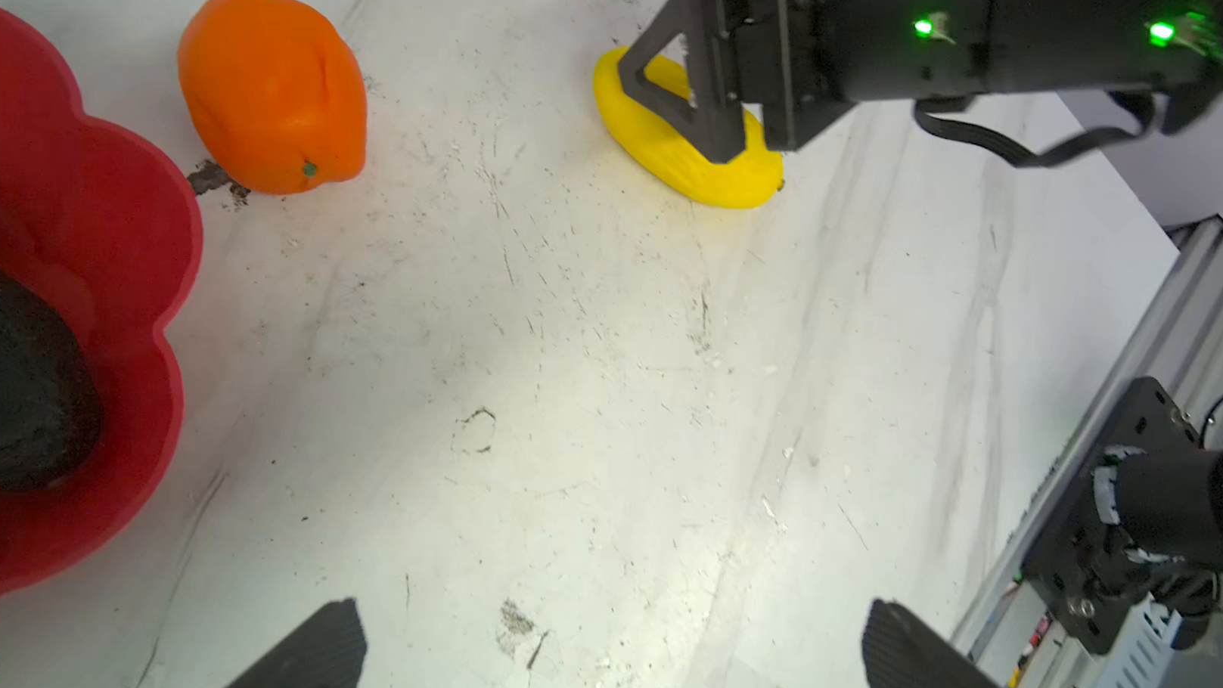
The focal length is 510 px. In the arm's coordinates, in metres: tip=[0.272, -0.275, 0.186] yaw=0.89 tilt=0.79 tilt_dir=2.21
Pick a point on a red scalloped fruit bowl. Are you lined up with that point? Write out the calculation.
Red scalloped fruit bowl: pixel (88, 223)
Where the gripper would land if lowered straight down: (532, 560)
Offset right in the picture ≈ -0.197 m
Offset up in the picture ≈ 0.134 m
Picture right, in the arm's axes = (cos(yaw), sin(yaw)) = (cos(0.89), sin(0.89)) = (0.629, 0.777)
Picture up, in the arm's axes = (-sin(yaw), cos(yaw)) = (-0.777, 0.629)
Move = offset right · picture right + offset up · picture up = -0.197 · (0.629, 0.777) + 0.134 · (-0.777, 0.629) = (-0.228, -0.069) m
New position = tip + move = (0.272, -0.275) + (-0.228, -0.069) = (0.044, -0.344) m
Distance to move = √((-0.228)² + (-0.069)²) = 0.238 m
Lined up (within 0.02 m)? 0.238 ≥ 0.02, so no
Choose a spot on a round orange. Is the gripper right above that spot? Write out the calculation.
Round orange: pixel (270, 78)
Where the gripper would land if lowered straight down: (532, 560)
Offset right in the picture ≈ -0.119 m
Offset up in the picture ≈ 0.178 m
Picture right, in the arm's axes = (cos(yaw), sin(yaw)) = (cos(0.89), sin(0.89)) = (0.629, 0.777)
Picture up, in the arm's axes = (-sin(yaw), cos(yaw)) = (-0.777, 0.629)
Move = offset right · picture right + offset up · picture up = -0.119 · (0.629, 0.777) + 0.178 · (-0.777, 0.629) = (-0.213, 0.019) m
New position = tip + move = (0.272, -0.275) + (-0.213, 0.019) = (0.059, -0.256) m
Distance to move = √((-0.213)² + 0.019²) = 0.214 m
Lined up (within 0.02 m)? 0.214 ≥ 0.02, so no
